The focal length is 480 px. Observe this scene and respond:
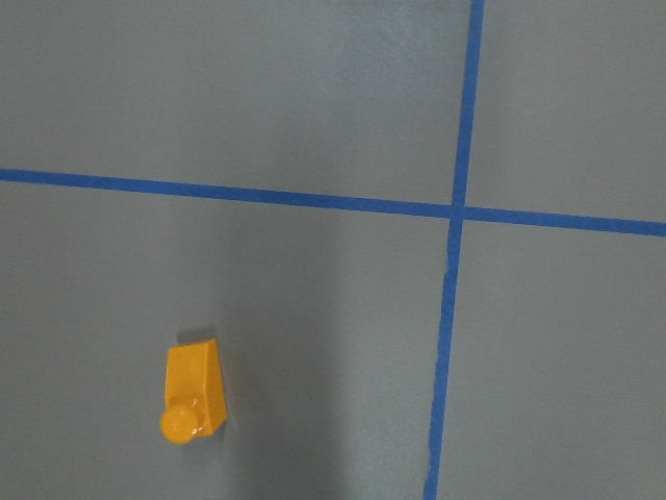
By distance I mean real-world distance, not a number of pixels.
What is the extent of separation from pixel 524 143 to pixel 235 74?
23.1cm

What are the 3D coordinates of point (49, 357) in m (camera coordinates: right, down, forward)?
(-0.233, 0.089, 0.392)

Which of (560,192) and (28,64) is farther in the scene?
(28,64)

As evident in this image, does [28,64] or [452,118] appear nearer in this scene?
[452,118]

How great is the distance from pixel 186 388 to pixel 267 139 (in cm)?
19.8

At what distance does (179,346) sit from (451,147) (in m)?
0.259

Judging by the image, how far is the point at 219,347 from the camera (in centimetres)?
38.3

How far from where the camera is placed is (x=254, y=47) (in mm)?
381

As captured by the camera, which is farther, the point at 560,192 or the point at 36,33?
the point at 36,33

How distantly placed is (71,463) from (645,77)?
542mm

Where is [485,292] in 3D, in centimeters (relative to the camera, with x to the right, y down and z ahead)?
(11.6, 3.3, 36.9)

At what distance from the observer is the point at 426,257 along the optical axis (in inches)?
14.62

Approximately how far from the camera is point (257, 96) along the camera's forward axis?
14.98 inches

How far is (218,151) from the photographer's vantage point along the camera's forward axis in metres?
0.383

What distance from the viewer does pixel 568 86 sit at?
0.364m

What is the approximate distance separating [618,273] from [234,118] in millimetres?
318

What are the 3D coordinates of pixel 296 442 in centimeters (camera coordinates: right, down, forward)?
(-3.0, 15.2, 37.9)

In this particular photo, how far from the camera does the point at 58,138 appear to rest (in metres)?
0.392

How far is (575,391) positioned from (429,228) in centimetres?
16.5

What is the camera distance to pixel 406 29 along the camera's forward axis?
1.222 ft

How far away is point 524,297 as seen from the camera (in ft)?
1.203
